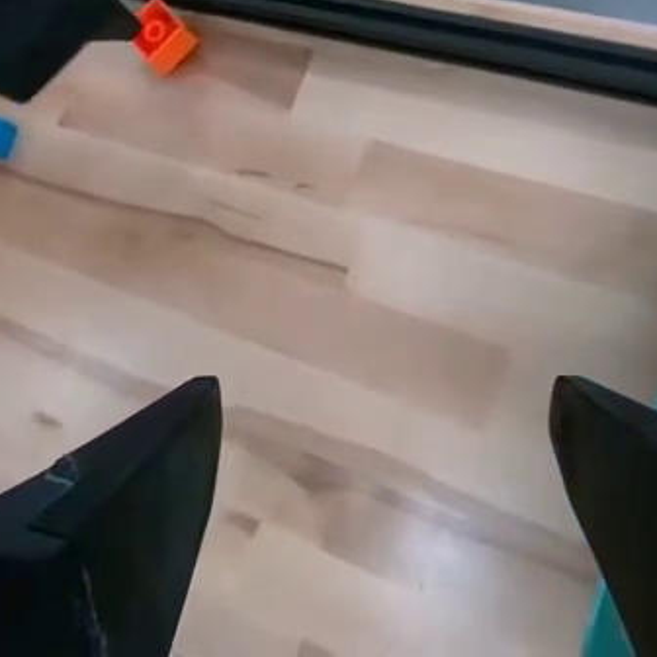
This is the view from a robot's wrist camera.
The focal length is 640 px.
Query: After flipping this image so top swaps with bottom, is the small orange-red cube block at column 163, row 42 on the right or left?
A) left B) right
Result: A
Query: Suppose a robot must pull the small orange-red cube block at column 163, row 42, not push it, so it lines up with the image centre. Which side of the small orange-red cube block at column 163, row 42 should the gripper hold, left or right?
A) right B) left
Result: A
